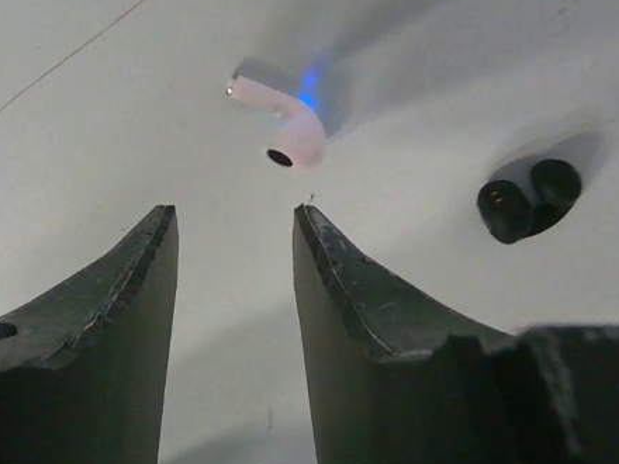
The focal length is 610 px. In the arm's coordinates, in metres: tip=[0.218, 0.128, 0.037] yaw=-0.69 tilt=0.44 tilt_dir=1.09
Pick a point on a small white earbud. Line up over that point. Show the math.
Small white earbud: pixel (296, 145)
Where the gripper would land: (244, 166)
Offset right in the image ≈ 0.014 m
Offset up in the image ≈ 0.009 m
Image right, in the arm's axes = (cos(yaw), sin(yaw)) = (cos(-0.69), sin(-0.69)) = (0.771, -0.637)
Image up, in the arm's axes = (-sin(yaw), cos(yaw)) = (0.637, 0.771)
Move = offset right · image right + offset up · image up = 0.014 · (0.771, -0.637) + 0.009 · (0.637, 0.771) = (0.017, -0.002) m
Goal = tip + move = (0.218, 0.128) + (0.017, -0.002) = (0.235, 0.126) m
Length of the move = √(0.017² + (-0.002)²) = 0.017 m
Lined up already (within 0.02 m)? 0.017 < 0.02, so yes
